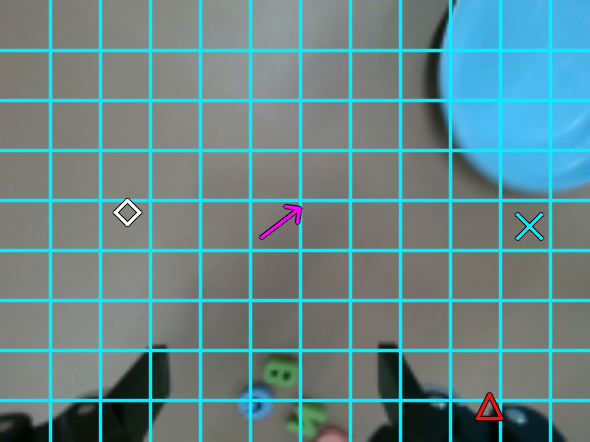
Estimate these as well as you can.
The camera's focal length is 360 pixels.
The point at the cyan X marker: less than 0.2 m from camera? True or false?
false
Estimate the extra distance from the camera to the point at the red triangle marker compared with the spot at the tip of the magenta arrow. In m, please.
0.063 m
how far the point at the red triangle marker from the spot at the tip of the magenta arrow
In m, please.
0.289 m
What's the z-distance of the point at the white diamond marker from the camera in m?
0.291 m
